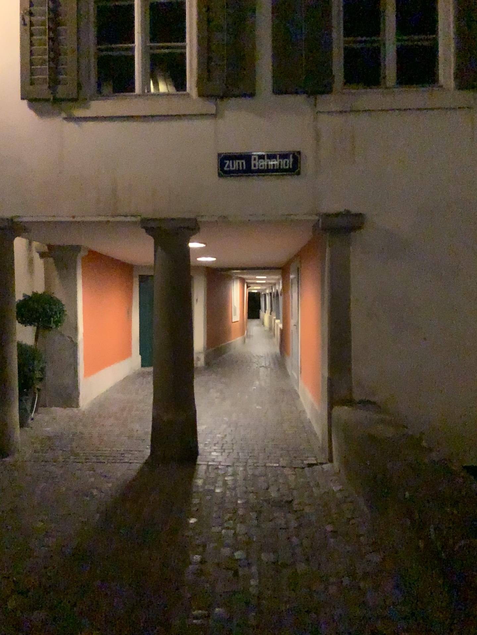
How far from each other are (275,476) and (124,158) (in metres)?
3.13

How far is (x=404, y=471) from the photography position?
9.64 ft

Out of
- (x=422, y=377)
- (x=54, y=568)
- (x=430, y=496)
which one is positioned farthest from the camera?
(x=422, y=377)

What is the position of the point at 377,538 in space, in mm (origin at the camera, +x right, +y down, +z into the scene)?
(782, 1273, 2932)

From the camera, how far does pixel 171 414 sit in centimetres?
486

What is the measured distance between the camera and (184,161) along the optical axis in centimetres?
480

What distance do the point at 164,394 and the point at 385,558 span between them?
2552mm

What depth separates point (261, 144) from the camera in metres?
4.80

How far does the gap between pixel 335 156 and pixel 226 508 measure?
315 cm

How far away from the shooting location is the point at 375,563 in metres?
2.99

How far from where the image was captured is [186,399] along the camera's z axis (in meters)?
4.89

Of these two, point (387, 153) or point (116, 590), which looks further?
point (387, 153)

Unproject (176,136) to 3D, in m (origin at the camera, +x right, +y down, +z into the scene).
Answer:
(-0.56, -1.60, 4.80)

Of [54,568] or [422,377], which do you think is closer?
[54,568]

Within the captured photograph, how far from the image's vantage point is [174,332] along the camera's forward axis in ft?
16.0

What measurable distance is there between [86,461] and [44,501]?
2.71ft

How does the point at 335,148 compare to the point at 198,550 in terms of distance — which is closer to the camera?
the point at 198,550

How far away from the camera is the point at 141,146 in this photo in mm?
4832

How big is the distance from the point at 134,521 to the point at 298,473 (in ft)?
5.00

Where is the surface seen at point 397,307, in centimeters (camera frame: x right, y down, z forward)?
(145, -3, 476)

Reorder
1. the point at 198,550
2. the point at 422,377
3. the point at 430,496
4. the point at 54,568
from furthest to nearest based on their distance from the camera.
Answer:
1. the point at 422,377
2. the point at 198,550
3. the point at 54,568
4. the point at 430,496

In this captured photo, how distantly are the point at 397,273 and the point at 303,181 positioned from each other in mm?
1193

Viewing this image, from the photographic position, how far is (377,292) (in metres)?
4.78
